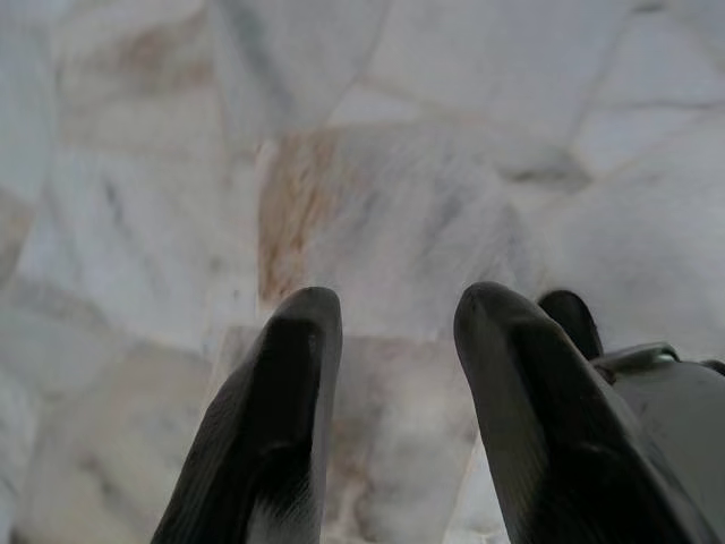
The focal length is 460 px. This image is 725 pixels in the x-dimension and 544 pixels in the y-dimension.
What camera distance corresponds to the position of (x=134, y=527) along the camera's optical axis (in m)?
0.870

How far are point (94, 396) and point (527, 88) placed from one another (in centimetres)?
93.3

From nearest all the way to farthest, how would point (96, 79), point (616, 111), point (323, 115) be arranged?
point (616, 111)
point (323, 115)
point (96, 79)

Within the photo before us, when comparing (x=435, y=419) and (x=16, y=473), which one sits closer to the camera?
(x=435, y=419)

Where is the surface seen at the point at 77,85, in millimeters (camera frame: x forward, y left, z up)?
(883, 562, 368)

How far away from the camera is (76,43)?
2.893 ft

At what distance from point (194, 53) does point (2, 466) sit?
0.909 metres

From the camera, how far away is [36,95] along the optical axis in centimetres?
90.5

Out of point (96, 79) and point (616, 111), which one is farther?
point (96, 79)

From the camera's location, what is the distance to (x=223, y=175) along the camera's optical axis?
2.641 ft

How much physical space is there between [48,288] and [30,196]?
188 millimetres

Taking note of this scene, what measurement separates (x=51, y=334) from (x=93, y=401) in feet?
0.526

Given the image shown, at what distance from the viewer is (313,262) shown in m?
0.750

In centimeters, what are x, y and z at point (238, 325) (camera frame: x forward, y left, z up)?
(79.9, 22.4, -8.7)

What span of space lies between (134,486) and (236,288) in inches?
17.24

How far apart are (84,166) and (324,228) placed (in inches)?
20.33

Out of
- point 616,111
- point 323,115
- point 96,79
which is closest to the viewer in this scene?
point 616,111

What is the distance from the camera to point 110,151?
0.869m

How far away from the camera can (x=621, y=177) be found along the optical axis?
2.027 ft

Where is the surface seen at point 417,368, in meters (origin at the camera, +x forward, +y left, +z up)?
(0.702, -0.075, -0.141)

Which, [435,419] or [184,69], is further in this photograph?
[184,69]

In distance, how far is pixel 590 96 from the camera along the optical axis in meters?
0.627

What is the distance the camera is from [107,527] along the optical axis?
2.903 feet
